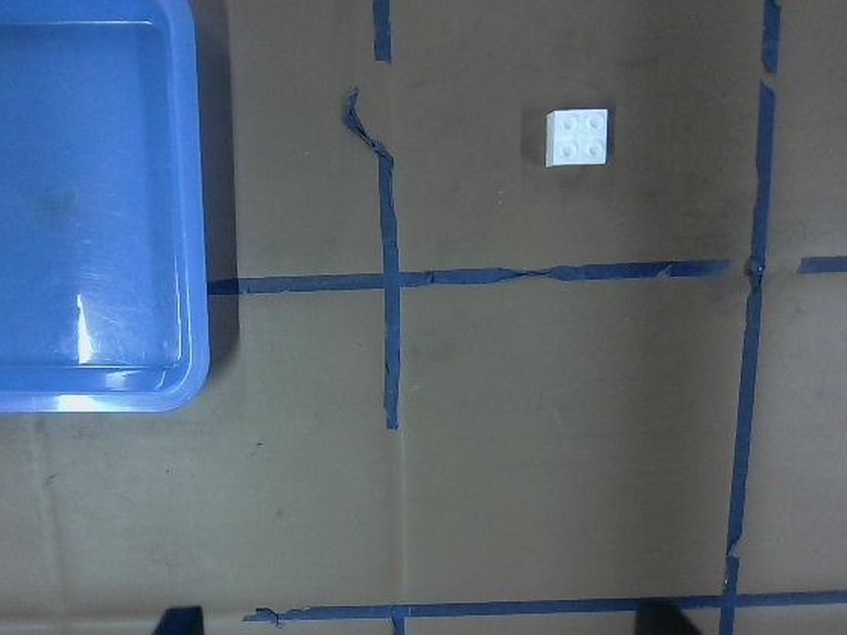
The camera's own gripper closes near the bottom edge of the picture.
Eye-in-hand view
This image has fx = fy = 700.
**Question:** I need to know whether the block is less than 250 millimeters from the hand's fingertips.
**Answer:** no

